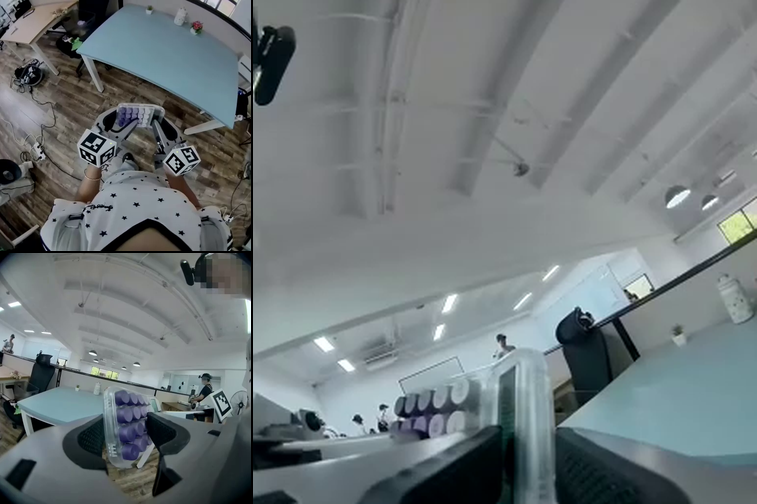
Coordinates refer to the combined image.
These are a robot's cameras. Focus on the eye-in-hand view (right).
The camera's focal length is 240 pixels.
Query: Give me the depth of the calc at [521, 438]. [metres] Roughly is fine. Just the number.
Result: 0.08
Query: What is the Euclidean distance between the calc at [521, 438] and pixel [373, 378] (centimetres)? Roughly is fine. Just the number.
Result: 640
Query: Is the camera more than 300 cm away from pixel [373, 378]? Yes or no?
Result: yes
